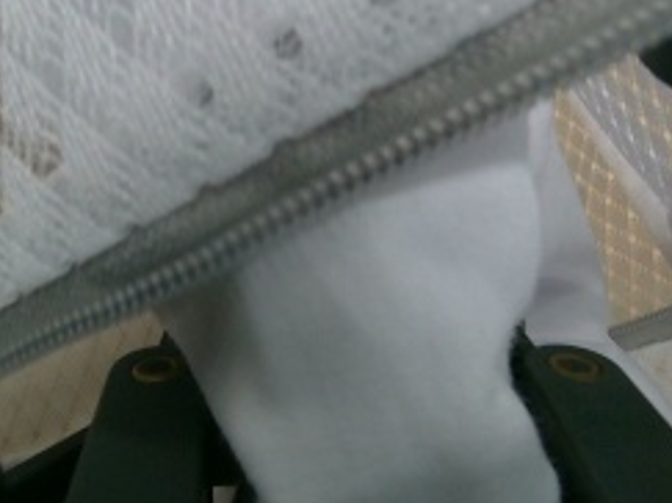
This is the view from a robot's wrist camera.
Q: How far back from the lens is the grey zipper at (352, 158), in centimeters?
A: 5.5 cm from the camera.
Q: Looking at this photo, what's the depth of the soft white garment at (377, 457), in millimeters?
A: It's roughly 62 mm from the lens.
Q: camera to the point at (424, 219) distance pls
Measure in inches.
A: Looks like 2.4 in.
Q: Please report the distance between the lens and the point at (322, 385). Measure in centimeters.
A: 6.1 cm.
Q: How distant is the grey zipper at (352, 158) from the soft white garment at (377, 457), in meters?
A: ~0.030 m
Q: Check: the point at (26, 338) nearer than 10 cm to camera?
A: Yes
